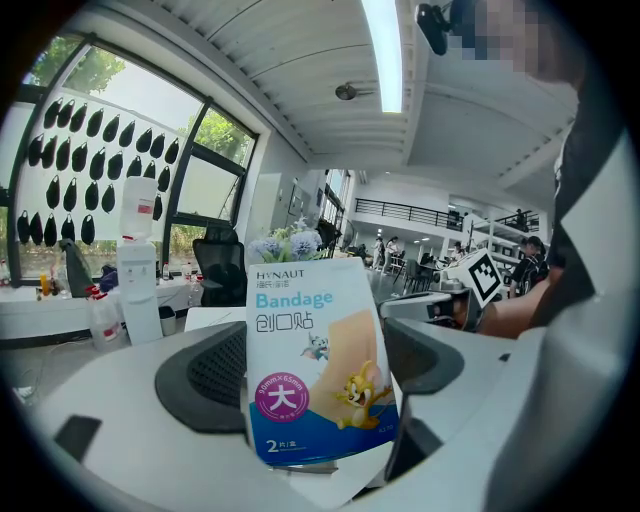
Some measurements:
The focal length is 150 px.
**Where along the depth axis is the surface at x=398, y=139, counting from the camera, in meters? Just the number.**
1.88

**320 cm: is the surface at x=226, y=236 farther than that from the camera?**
No

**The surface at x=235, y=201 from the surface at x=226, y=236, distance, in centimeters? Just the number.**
93

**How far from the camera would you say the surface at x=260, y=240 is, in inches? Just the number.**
12

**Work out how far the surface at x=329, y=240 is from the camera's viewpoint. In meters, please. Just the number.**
4.18

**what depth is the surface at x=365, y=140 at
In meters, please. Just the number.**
2.14

